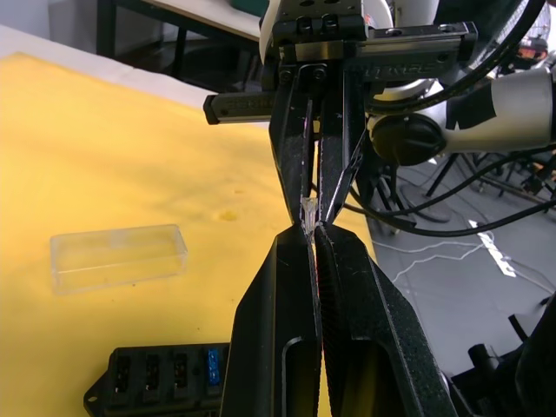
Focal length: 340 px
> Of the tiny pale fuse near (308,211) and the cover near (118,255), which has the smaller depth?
tiny pale fuse
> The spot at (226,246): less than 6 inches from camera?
no
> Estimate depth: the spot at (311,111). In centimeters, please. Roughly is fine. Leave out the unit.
13
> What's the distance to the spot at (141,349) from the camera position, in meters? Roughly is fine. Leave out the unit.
0.19
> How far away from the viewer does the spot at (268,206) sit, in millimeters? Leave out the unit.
388
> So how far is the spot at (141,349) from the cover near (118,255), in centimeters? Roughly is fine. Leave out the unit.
10
